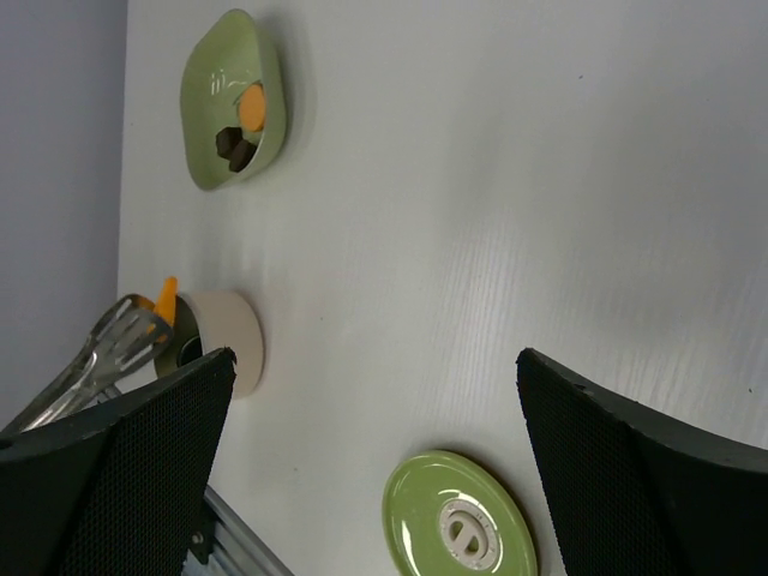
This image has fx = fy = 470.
(1) From the TCP, which is closer: the green lid or the pale green dish at (235, 57)?
Solution: the green lid
